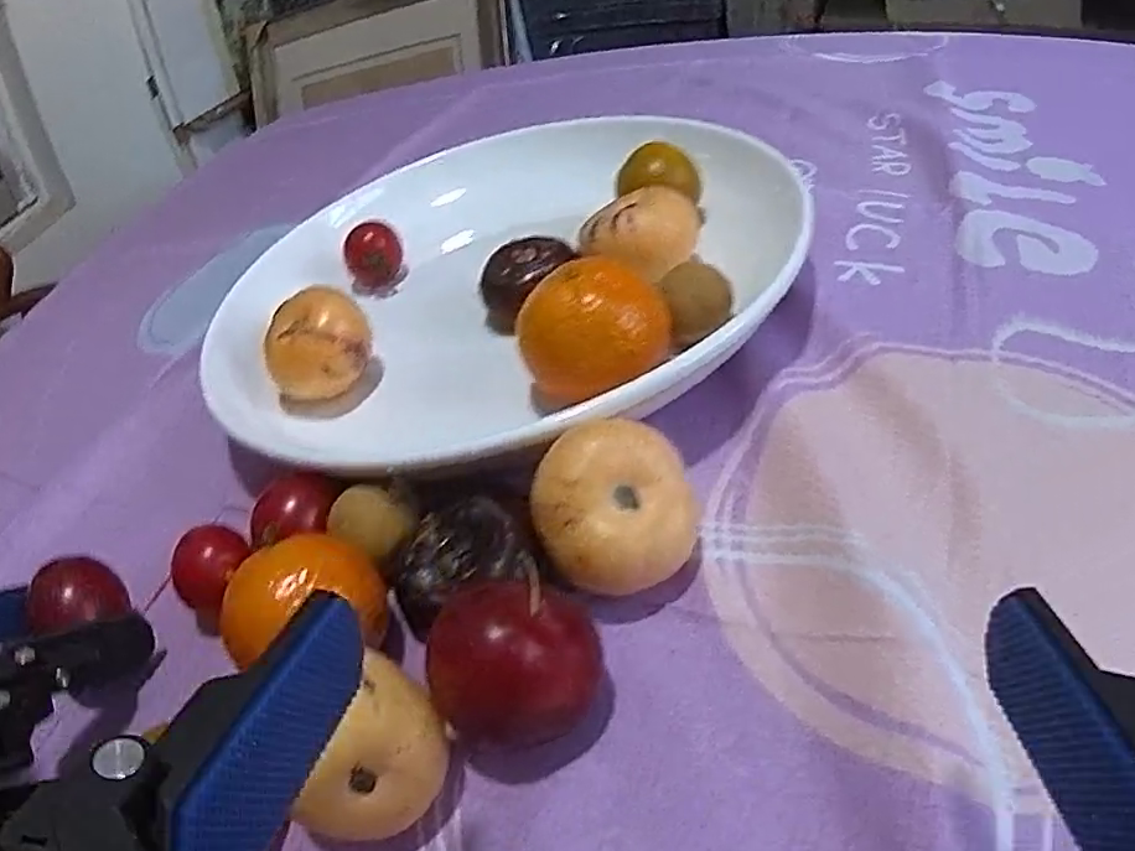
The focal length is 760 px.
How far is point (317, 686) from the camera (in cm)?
9.1
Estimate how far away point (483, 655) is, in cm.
15.0
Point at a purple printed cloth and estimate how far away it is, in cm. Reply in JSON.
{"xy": [1079, 344], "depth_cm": 24.7}
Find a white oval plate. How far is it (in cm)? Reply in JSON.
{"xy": [452, 394], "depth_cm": 26.7}
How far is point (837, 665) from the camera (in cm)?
17.2
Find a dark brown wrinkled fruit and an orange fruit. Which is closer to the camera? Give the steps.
Dark brown wrinkled fruit: at (508, 278), depth ≈ 28.3 cm
Orange fruit: at (591, 322), depth ≈ 22.5 cm
Depths: 22.5 < 28.3
Closer to the camera: orange fruit
